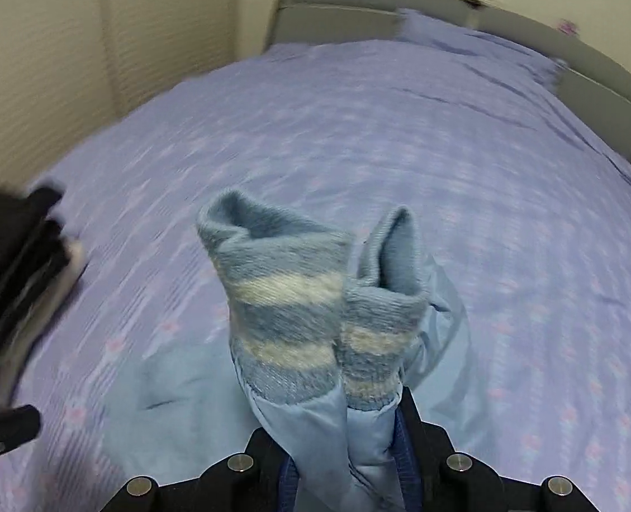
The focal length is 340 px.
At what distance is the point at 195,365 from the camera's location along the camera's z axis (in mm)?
253

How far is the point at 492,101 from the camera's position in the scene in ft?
3.057

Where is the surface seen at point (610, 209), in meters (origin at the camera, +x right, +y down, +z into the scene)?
(0.726, -0.152, 0.627)

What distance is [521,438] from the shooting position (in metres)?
0.266

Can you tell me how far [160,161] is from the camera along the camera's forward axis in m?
0.593

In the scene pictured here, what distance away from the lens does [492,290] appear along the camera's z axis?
1.313 feet

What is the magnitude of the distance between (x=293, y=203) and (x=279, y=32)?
56.44 inches

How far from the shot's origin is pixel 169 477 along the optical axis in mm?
218

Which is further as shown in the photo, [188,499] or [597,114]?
[597,114]

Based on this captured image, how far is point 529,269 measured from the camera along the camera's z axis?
430 mm

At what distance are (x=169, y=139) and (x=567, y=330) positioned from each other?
79.2cm

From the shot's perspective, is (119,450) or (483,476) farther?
(119,450)

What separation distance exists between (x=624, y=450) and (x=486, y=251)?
339 millimetres

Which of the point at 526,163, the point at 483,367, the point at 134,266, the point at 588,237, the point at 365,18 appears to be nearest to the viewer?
the point at 483,367

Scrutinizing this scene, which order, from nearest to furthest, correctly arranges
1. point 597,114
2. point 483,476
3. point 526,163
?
point 483,476 < point 526,163 < point 597,114

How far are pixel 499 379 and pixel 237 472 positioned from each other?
33.5 cm

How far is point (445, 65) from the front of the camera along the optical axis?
1012 millimetres

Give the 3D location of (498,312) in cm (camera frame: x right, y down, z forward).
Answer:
(22.3, 6.5, 37.4)

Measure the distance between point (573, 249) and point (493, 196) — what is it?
0.560 ft

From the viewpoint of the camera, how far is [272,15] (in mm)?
1495

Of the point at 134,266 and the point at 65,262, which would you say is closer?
the point at 65,262

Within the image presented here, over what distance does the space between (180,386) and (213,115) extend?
0.690 metres

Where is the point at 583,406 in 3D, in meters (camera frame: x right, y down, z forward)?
(0.314, 0.167, 0.285)
